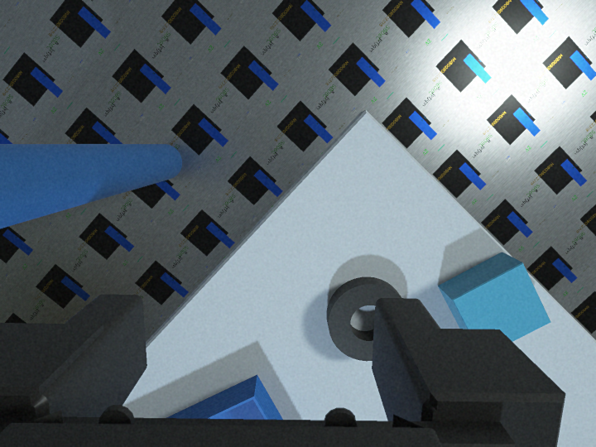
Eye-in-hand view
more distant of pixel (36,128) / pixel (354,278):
pixel (36,128)
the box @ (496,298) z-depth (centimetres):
33.0
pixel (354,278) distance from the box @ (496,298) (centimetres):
11.3
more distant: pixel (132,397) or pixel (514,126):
pixel (514,126)
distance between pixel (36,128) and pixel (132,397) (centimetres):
91.8
